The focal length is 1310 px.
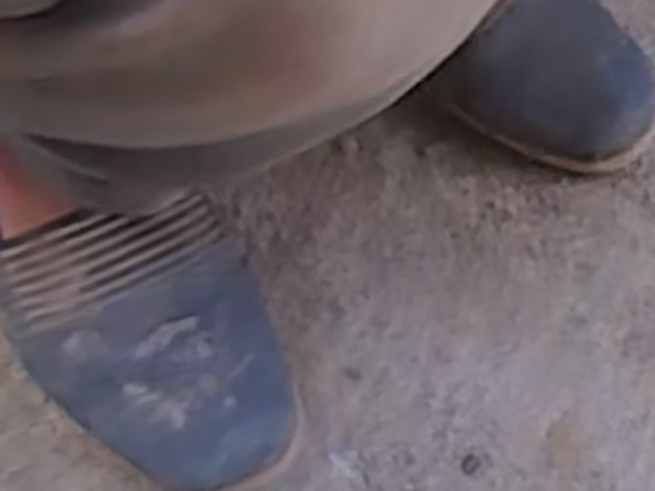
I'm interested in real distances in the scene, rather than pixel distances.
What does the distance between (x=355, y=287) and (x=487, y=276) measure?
0.06 meters

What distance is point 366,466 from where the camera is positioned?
21.13 inches

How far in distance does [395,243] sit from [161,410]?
14.2 cm

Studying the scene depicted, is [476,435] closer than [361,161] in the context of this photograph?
Yes

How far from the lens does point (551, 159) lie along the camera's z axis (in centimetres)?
61.9

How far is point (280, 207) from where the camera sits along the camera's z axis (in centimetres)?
61.2

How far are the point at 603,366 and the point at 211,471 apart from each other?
0.578ft

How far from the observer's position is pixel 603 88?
604 mm

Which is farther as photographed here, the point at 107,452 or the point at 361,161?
the point at 361,161

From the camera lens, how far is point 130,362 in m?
0.52

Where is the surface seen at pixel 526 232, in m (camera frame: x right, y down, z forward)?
(0.092, -0.006, 0.604)

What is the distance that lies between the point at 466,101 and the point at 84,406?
0.23 meters

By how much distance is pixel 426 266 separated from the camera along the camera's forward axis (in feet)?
1.95

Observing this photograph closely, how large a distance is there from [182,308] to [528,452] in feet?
0.51

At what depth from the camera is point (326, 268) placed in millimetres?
593

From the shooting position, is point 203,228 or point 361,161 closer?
point 203,228

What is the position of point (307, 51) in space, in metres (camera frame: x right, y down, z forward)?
(-0.003, -0.032, 0.221)

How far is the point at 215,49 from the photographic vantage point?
0.733 ft

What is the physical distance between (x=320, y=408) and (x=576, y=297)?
0.13 meters

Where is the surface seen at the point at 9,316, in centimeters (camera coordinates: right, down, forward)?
(-12.8, 2.9, 54.3)

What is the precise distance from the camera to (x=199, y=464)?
51.1cm
